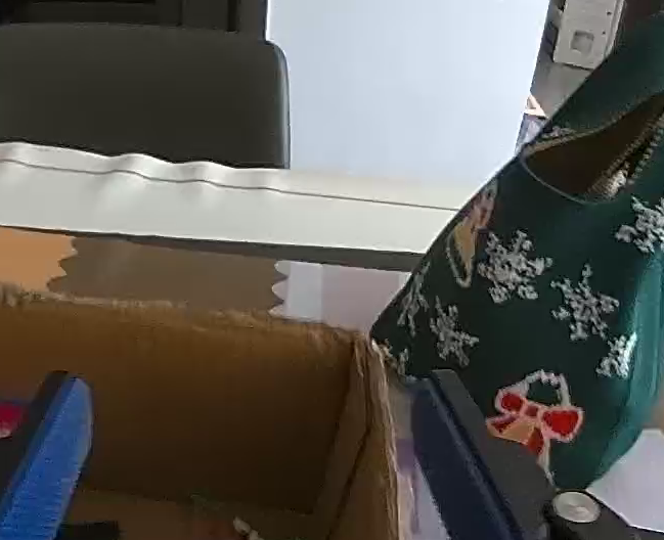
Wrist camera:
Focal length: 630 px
(1) Please report the distance between the lens and pixel (349, 59). Answer in millimeters. Just the number.
Solution: 1313
(2) depth from camera for pixel (535, 315)
Answer in millimeters. Just the number.
Solution: 308
(3) Tell me how far it is between pixel (344, 320) and pixel (416, 200). Answer in millimeters. Just the number.
Solution: 190
